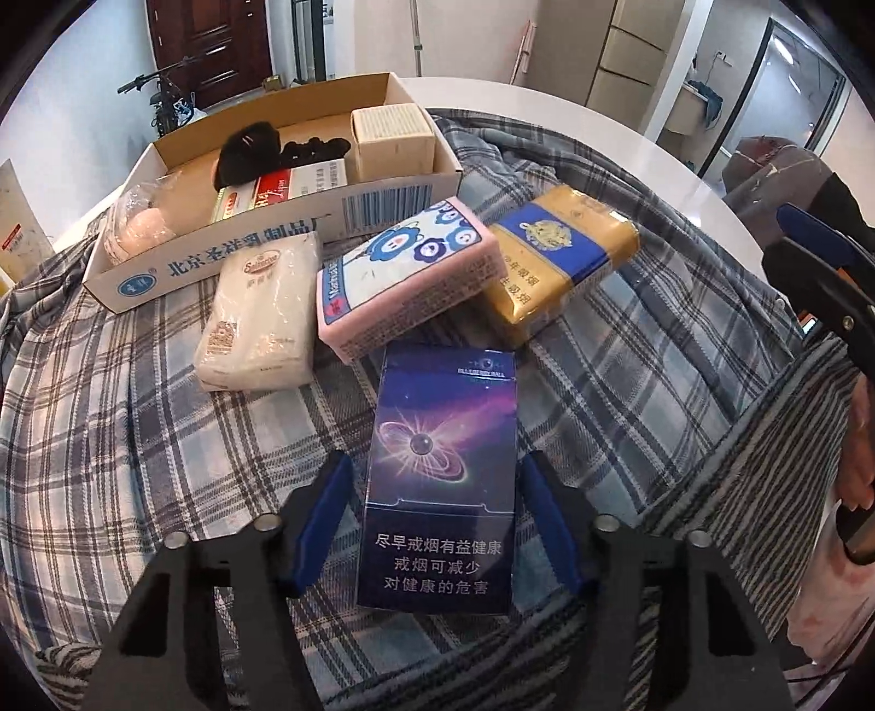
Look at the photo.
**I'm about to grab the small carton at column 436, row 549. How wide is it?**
about 4.8 cm

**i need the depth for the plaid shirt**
about 13.8 cm

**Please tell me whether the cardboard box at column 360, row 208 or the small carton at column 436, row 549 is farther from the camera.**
the cardboard box

